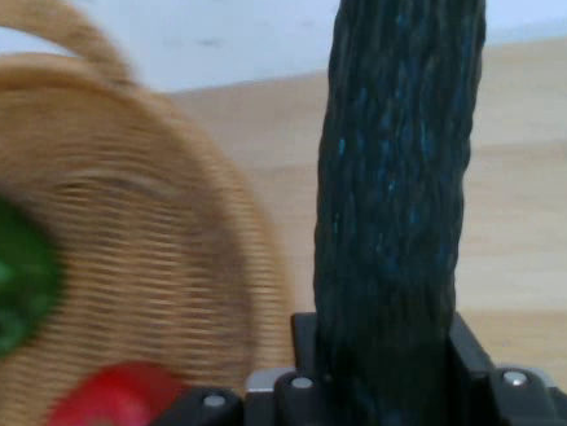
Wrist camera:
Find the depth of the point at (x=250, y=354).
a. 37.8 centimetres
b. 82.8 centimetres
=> a. 37.8 centimetres
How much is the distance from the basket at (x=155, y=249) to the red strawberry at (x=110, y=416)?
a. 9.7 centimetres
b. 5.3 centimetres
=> a. 9.7 centimetres
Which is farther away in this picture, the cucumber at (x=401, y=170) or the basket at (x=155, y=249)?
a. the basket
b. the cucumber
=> a. the basket
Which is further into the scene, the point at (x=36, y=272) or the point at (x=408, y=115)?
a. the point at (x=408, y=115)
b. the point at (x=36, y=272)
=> b. the point at (x=36, y=272)
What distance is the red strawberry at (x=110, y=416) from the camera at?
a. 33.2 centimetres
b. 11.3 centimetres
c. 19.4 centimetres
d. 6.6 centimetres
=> a. 33.2 centimetres
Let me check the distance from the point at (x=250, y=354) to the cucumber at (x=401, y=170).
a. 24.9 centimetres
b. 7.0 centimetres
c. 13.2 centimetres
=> a. 24.9 centimetres
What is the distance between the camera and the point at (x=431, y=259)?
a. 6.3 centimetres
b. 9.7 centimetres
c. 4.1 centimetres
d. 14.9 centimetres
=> d. 14.9 centimetres
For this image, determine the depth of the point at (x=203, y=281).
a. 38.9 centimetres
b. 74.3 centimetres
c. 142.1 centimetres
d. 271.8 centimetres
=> a. 38.9 centimetres
